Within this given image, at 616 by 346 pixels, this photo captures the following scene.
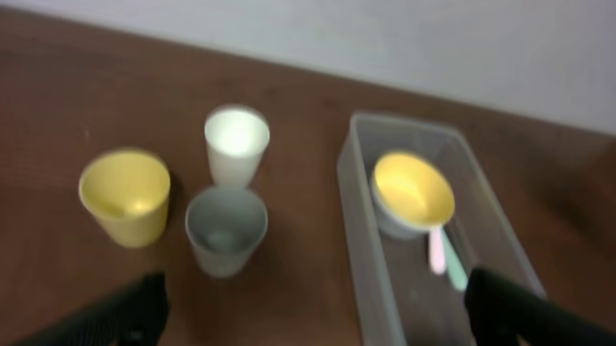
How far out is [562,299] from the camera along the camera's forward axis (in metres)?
0.457

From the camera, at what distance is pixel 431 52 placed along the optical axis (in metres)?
0.620

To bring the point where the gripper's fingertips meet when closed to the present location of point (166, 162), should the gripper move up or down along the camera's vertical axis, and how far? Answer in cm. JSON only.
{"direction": "up", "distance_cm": 4.8}

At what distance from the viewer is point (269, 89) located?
56.5 cm

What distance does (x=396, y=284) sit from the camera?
0.398 metres

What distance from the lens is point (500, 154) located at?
2.115 ft

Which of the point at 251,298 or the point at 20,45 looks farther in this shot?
the point at 20,45

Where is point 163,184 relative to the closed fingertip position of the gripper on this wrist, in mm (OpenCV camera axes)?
(-149, -23, 222)

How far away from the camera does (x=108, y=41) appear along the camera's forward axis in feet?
1.723

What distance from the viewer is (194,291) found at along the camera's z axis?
329mm

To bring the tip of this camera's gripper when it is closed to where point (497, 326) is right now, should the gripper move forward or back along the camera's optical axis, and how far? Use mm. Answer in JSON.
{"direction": "back", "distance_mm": 28}

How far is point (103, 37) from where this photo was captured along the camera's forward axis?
0.530m

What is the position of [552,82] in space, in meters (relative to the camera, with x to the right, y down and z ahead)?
(0.544, -0.206, 0.693)

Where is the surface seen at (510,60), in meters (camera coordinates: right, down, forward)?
(0.416, -0.237, 0.642)

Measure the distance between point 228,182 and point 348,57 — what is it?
0.375 metres

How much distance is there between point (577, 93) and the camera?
725 mm

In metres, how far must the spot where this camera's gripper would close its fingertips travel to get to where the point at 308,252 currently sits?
0.304

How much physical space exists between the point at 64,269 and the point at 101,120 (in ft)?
0.693

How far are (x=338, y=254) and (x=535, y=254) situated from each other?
13.46 inches

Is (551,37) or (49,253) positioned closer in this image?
(49,253)

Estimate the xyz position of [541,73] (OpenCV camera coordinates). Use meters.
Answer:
(0.503, -0.219, 0.672)

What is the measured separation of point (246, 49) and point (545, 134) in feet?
2.377

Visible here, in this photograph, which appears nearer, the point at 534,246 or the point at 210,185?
the point at 210,185

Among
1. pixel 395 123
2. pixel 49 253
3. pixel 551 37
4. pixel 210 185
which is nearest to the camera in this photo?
pixel 49 253

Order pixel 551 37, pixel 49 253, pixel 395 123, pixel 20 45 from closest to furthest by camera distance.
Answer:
pixel 49 253 < pixel 395 123 < pixel 20 45 < pixel 551 37

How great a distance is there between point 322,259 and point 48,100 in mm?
429

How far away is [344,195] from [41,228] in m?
0.351
